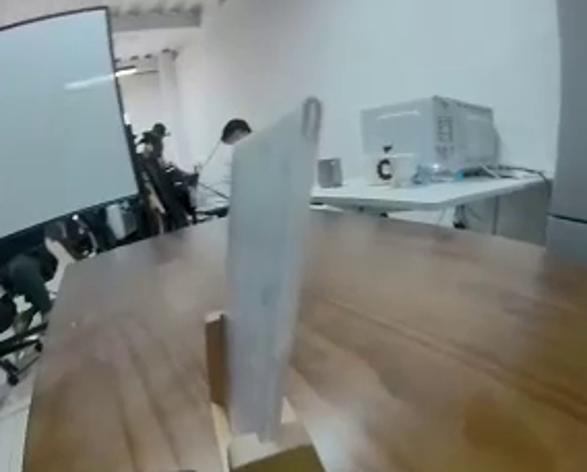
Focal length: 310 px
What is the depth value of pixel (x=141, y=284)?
44.3 cm
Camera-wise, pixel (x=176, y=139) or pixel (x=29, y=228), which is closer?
pixel (x=29, y=228)
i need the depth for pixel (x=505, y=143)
139.1 cm
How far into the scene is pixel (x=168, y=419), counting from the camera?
16.7 cm
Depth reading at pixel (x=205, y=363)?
22.5 cm
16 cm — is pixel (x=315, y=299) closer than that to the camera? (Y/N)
N
